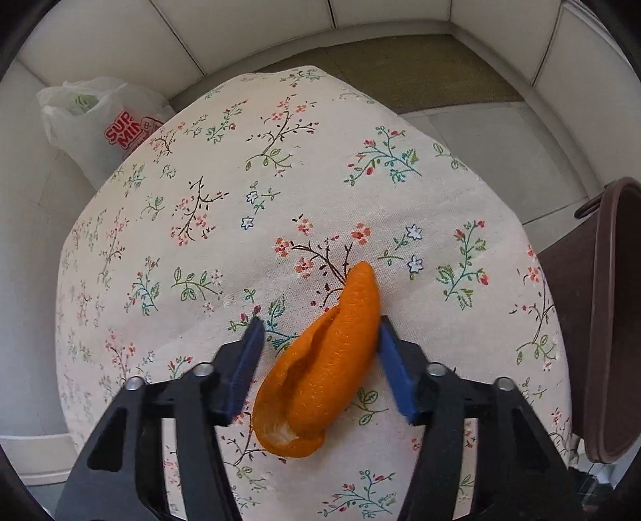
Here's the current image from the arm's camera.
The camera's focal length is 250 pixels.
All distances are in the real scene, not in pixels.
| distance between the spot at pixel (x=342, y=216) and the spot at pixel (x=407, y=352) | 84 millimeters |
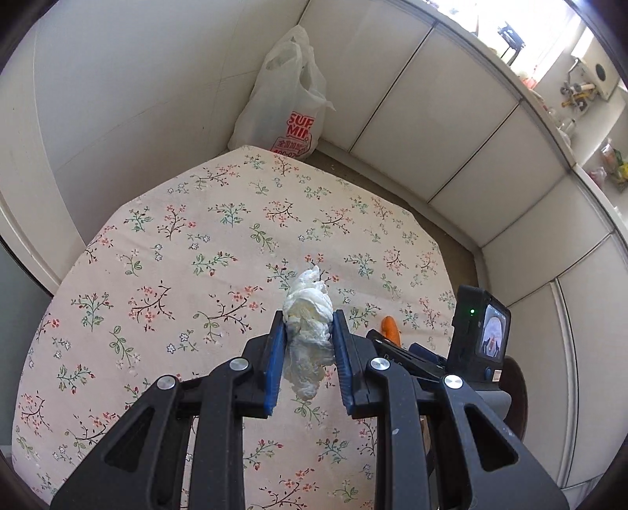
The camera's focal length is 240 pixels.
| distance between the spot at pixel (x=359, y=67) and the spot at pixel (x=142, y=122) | 691 millimeters |
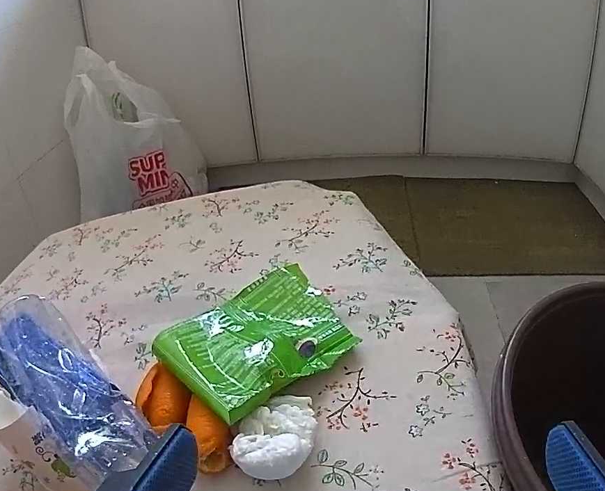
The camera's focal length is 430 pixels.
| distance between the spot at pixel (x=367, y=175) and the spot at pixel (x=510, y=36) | 500 millimeters |
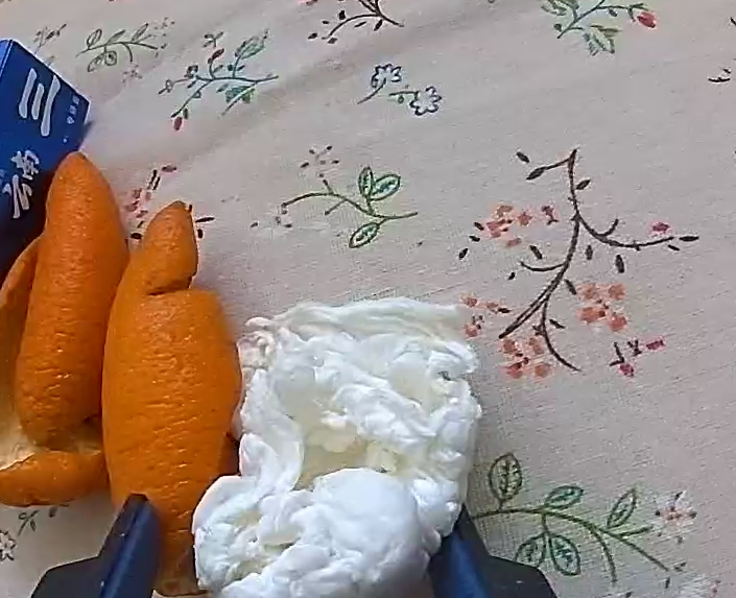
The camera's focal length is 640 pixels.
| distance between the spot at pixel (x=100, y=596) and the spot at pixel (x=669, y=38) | 182 millimeters |
